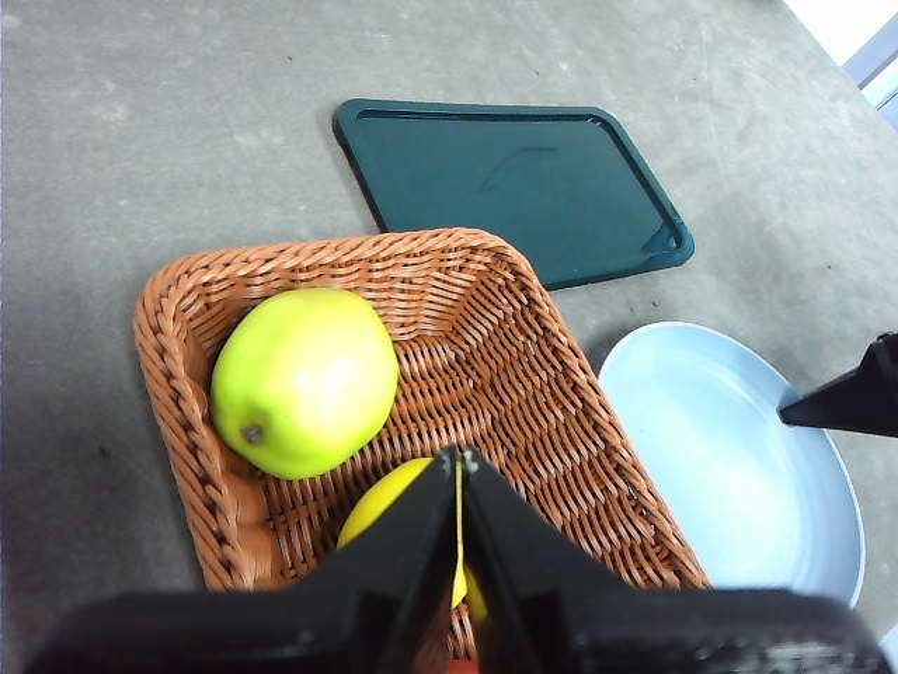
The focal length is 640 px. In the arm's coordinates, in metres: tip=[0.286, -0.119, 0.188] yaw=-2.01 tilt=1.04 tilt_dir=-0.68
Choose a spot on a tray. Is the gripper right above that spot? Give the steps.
Tray: pixel (512, 184)
Where the gripper would land: (297, 638)
Offset right in the picture: about 0.109 m
Offset up in the picture: about 0.313 m
Picture right, in the arm's axes = (cos(yaw), sin(yaw)) = (cos(-2.01), sin(-2.01)) = (-0.425, -0.905)
Picture up, in the arm's axes = (-sin(yaw), cos(yaw)) = (0.905, -0.425)
Move = offset right * picture right + offset up * picture up = 0.109 * (-0.425, -0.905) + 0.313 * (0.905, -0.425) = (0.237, -0.232) m
Target = tip + move = (0.286, -0.119) + (0.237, -0.232) = (0.523, -0.351) m
Length of the move = sqrt(0.237^2 + (-0.232)^2) = 0.332 m
Lined up (within 0.02 m)? 0.332 >= 0.02, so no
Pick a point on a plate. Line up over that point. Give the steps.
Plate: pixel (702, 465)
Where the gripper would land: (297, 638)
Offset right in the picture: about 0.243 m
Offset up in the picture: about 0.120 m
Picture right, in the arm's axes = (cos(yaw), sin(yaw)) = (cos(-2.01), sin(-2.01)) = (-0.425, -0.905)
Picture up, in the arm's axes = (-sin(yaw), cos(yaw)) = (0.905, -0.425)
Move = offset right * picture right + offset up * picture up = 0.243 * (-0.425, -0.905) + 0.120 * (0.905, -0.425) = (0.005, -0.271) m
Target = tip + move = (0.286, -0.119) + (0.005, -0.271) = (0.291, -0.390) m
Length of the move = sqrt(0.005^2 + (-0.271)^2) = 0.271 m
Already lined up (within 0.02 m)? 0.271 >= 0.02, so no
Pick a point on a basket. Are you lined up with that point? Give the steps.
Basket: pixel (491, 268)
Where the gripper would land: (297, 638)
Offset right in the picture: about 0.067 m
Offset up in the picture: about 0.177 m
Picture right, in the arm's axes = (cos(yaw), sin(yaw)) = (cos(-2.01), sin(-2.01)) = (-0.425, -0.905)
Picture up, in the arm's axes = (-sin(yaw), cos(yaw)) = (0.905, -0.425)
Move = offset right * picture right + offset up * picture up = 0.067 * (-0.425, -0.905) + 0.177 * (0.905, -0.425) = (0.132, -0.136) m
Target = tip + move = (0.286, -0.119) + (0.132, -0.136) = (0.418, -0.255) m
Length of the move = sqrt(0.132^2 + (-0.136)^2) = 0.190 m
Lined up (within 0.02 m)? 0.190 >= 0.02, so no
